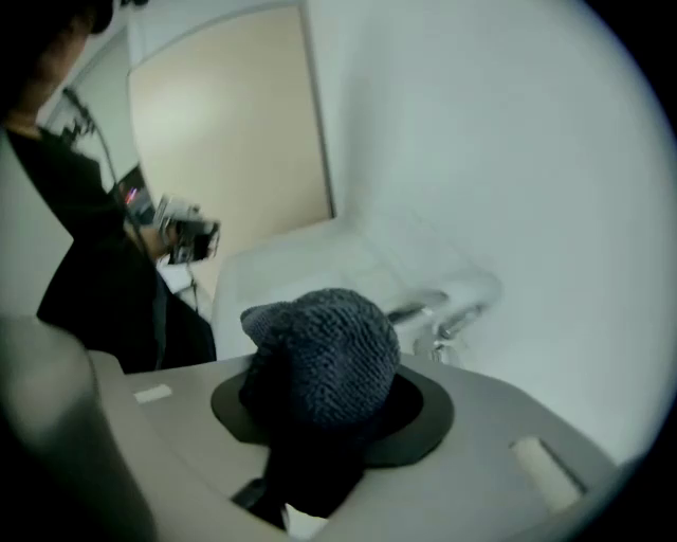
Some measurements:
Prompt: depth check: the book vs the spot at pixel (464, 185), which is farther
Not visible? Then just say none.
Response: none

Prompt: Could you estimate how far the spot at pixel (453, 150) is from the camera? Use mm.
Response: 156 mm

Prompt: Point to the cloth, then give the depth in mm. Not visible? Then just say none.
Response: (324, 355), 60 mm

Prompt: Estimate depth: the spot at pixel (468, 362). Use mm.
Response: 214 mm

